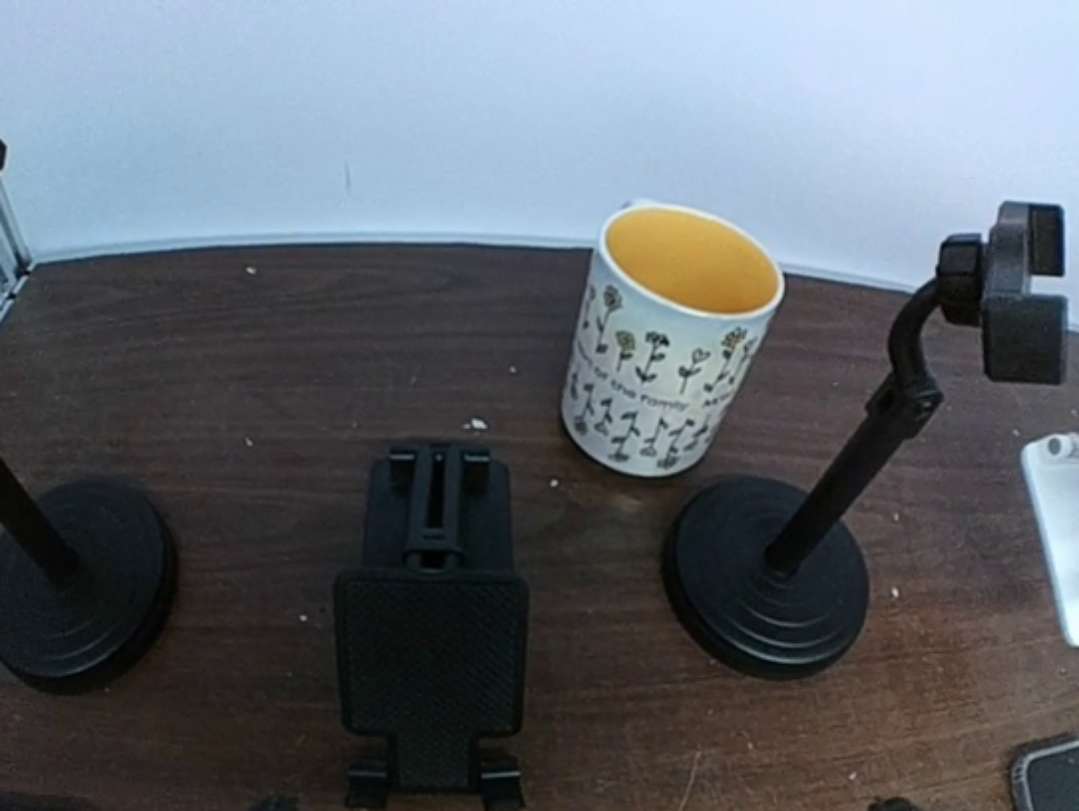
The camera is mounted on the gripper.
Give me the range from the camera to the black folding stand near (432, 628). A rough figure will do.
Depth: 23 cm.
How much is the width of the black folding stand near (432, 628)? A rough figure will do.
About 7 cm, judging by the image.
